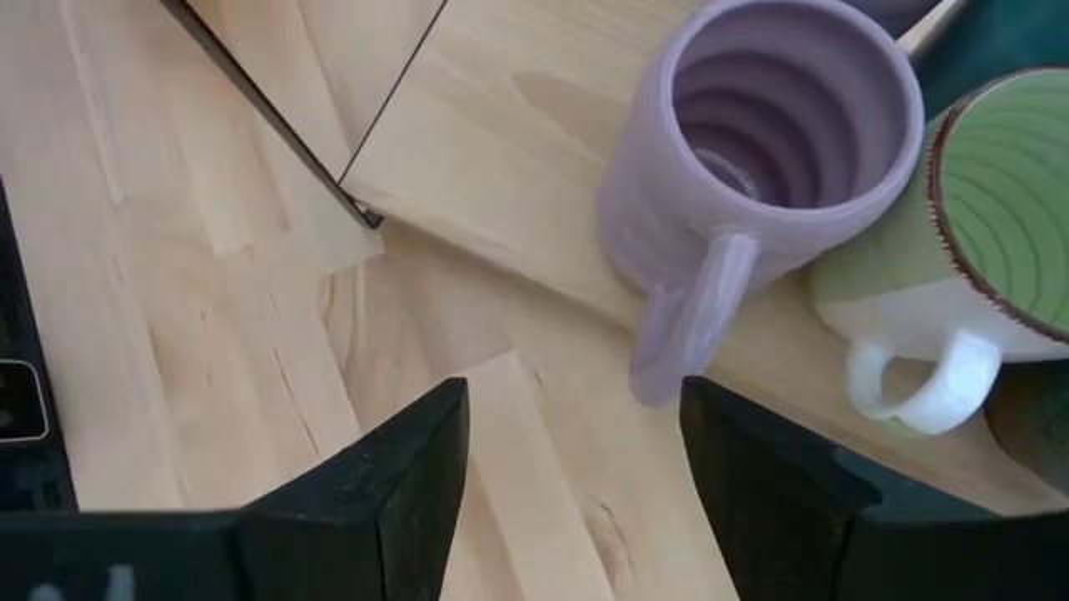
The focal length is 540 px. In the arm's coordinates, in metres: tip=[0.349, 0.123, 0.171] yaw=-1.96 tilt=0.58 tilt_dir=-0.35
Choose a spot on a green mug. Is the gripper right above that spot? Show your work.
Green mug: at (941, 291)
Where the gripper would land: (561, 415)
Offset right in the picture ≈ 0.109 m
Offset up in the picture ≈ 0.032 m
Picture right, in the arm's axes = (cos(yaw), sin(yaw)) = (cos(-1.96), sin(-1.96)) = (-0.379, -0.925)
Picture up, in the arm's axes = (-sin(yaw), cos(yaw)) = (0.925, -0.379)
Move = offset right * picture right + offset up * picture up = 0.109 * (-0.379, -0.925) + 0.032 * (0.925, -0.379) = (-0.012, -0.113) m
Goal = tip + move = (0.349, 0.123) + (-0.012, -0.113) = (0.337, 0.010) m
Distance to move = sqrt((-0.012)^2 + (-0.113)^2) = 0.114 m
Lined up (within 0.02 m)? 0.114 >= 0.02, so no
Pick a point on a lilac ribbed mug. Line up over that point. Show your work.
Lilac ribbed mug: at (770, 147)
Where the gripper would land: (561, 415)
Offset right in the picture ≈ 0.080 m
Offset up in the picture ≈ 0.099 m
Picture right, in the arm's axes = (cos(yaw), sin(yaw)) = (cos(-1.96), sin(-1.96)) = (-0.379, -0.925)
Picture up, in the arm's axes = (-sin(yaw), cos(yaw)) = (0.925, -0.379)
Move = offset right * picture right + offset up * picture up = 0.080 * (-0.379, -0.925) + 0.099 * (0.925, -0.379) = (0.061, -0.112) m
Goal = tip + move = (0.349, 0.123) + (0.061, -0.112) = (0.410, 0.011) m
Distance to move = sqrt(0.061^2 + (-0.112)^2) = 0.128 m
Lined up to begin with (within 0.02 m)? 0.128 >= 0.02, so no
